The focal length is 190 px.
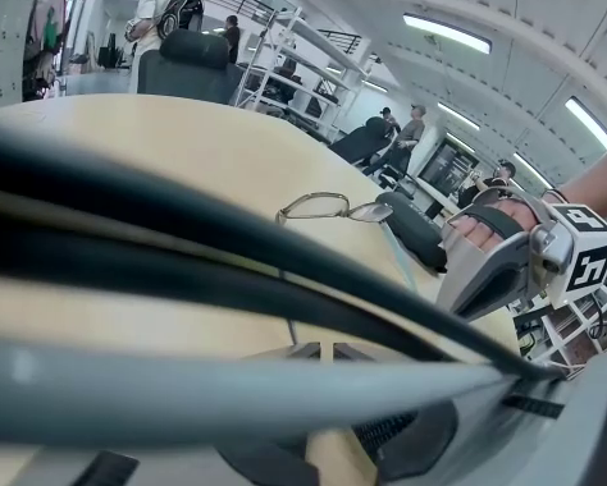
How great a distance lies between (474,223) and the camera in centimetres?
15.0

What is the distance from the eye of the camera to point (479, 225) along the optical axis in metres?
0.143

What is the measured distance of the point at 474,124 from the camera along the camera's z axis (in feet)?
10.623

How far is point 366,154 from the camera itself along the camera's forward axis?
4.209ft

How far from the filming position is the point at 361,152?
130.7 cm

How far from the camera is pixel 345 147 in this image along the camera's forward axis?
1424 millimetres

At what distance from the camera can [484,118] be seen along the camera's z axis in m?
3.015

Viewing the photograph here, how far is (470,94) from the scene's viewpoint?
2601 mm
